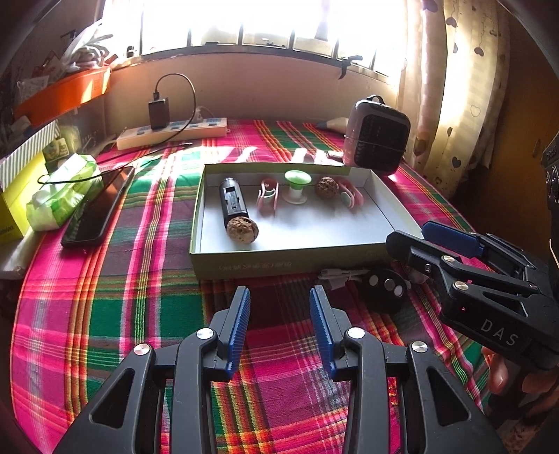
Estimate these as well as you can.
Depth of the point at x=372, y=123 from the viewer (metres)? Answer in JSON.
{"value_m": 0.289}
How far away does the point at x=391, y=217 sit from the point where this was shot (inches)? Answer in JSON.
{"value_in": 10.2}
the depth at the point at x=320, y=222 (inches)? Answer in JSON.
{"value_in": 9.6}
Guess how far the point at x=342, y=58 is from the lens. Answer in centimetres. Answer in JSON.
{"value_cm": 45.1}
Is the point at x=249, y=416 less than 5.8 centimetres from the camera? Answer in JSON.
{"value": false}
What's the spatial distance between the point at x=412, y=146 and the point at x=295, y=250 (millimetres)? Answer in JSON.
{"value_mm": 535}
